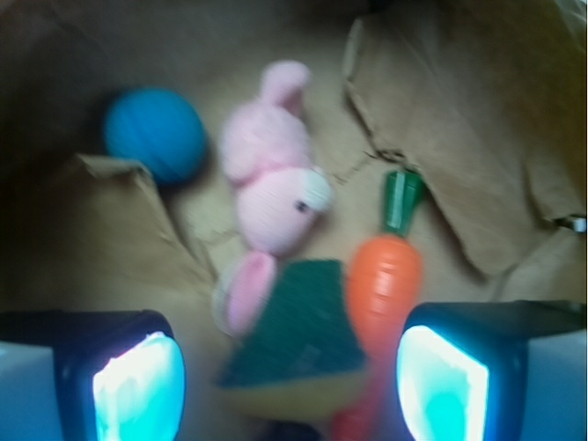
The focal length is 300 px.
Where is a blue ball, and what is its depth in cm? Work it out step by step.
Location: (155, 133)
Opposite edges: (111, 105), (204, 160)
Size in pixels = √((204 − 111)² + (160 − 105)²) = 108 px
Physical size ≈ 4.1 cm
Distance from the camera = focal length × physical size / size in pixels = 300 × 4.1 / 108 = 11.4 cm
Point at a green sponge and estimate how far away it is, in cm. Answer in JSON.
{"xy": [299, 335], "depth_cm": 9.3}
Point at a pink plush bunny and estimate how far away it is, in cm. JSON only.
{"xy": [276, 198], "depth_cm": 11.2}
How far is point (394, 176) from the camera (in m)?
0.135
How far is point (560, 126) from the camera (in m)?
0.123
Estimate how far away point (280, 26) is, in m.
0.152
